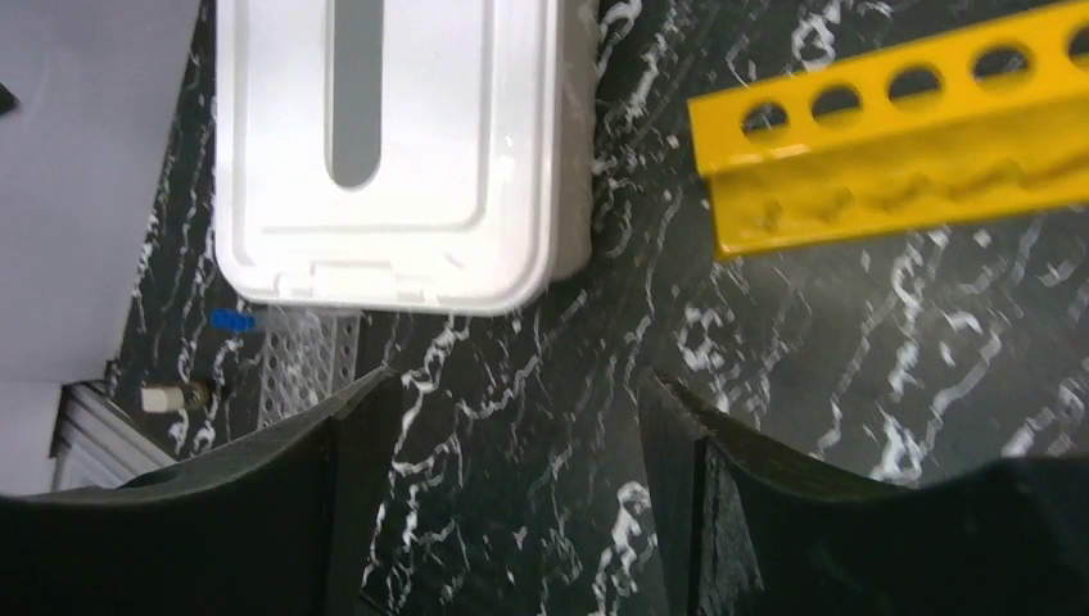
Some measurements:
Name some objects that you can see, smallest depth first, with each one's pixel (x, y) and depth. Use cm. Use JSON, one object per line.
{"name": "yellow test tube rack", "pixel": [988, 119], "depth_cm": 24.1}
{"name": "white plastic container", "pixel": [430, 155], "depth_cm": 26.9}
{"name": "small glass vial", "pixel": [170, 398], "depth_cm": 53.4}

